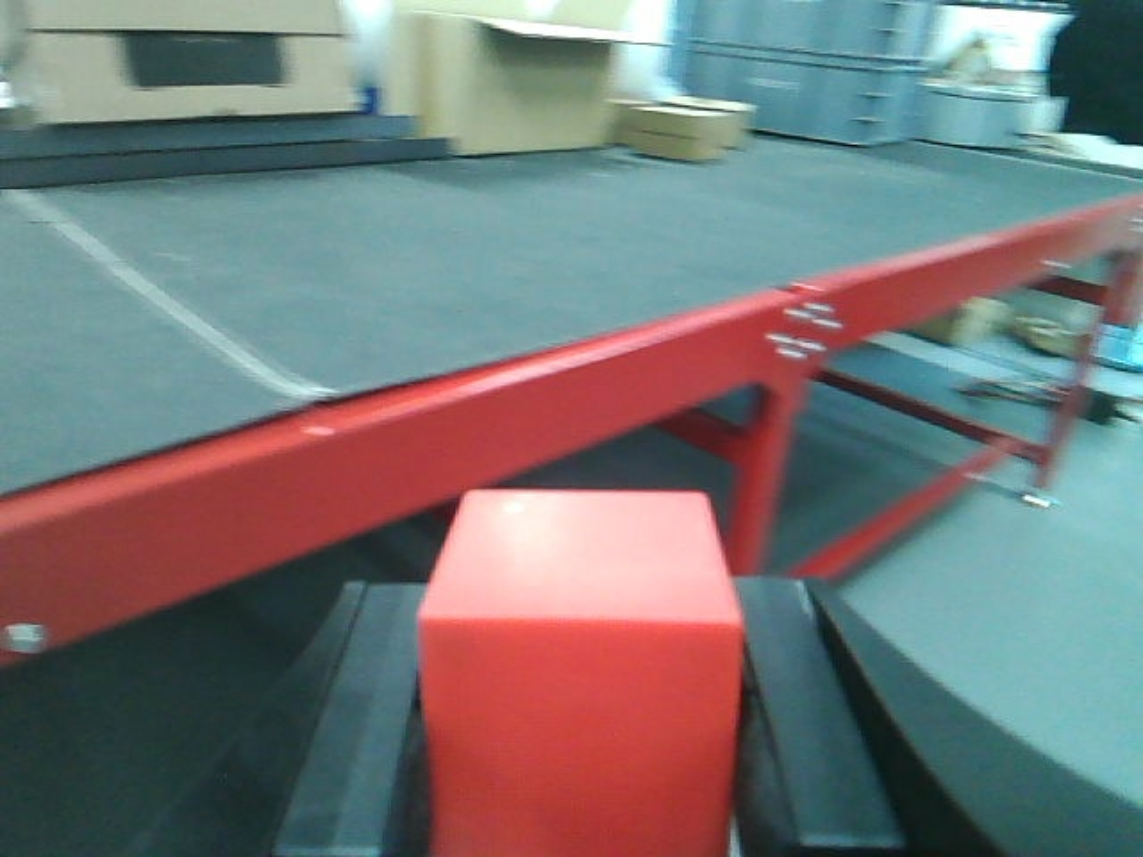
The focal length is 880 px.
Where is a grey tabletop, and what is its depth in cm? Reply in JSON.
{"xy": [447, 250], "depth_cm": 112.4}
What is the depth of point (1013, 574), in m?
2.038
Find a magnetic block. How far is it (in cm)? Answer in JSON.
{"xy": [581, 672], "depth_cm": 9.2}
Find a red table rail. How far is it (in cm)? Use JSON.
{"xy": [447, 431], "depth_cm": 74.0}
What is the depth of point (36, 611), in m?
0.552
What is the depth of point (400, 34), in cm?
163.7
